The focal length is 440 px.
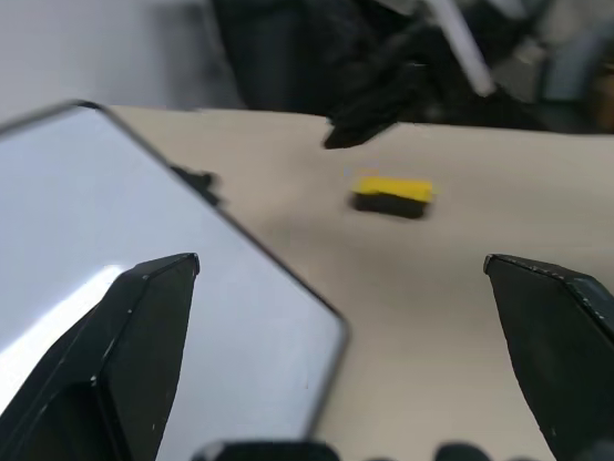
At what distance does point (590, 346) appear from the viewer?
0.221 feet

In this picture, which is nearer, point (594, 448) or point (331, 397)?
point (594, 448)

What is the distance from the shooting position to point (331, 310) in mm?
308

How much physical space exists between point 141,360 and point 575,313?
0.07m

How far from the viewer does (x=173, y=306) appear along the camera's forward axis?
0.287 ft

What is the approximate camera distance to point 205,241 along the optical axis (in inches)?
10.84

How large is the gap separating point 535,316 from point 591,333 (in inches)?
0.55

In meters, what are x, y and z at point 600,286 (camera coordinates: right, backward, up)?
(0.051, -0.075, -0.010)

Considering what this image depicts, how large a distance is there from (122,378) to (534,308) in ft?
0.24

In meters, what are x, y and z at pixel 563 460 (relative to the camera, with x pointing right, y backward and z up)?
(0.042, -0.071, -0.038)

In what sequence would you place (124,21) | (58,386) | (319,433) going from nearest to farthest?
(58,386)
(319,433)
(124,21)

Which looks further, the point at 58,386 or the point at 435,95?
the point at 435,95

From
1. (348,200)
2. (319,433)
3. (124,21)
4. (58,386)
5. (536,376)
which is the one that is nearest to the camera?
(58,386)

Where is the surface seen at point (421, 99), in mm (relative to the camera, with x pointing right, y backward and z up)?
(79, -299, 90)

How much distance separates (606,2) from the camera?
0.866ft

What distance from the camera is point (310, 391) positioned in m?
0.26

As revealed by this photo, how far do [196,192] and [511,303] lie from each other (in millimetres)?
236

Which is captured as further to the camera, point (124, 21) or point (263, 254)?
point (124, 21)

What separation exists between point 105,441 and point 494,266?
0.09 m

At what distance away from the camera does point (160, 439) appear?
3.03 inches

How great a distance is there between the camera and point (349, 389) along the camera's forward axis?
0.27m

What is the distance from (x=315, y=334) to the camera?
0.28 meters

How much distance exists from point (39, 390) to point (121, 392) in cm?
1.1
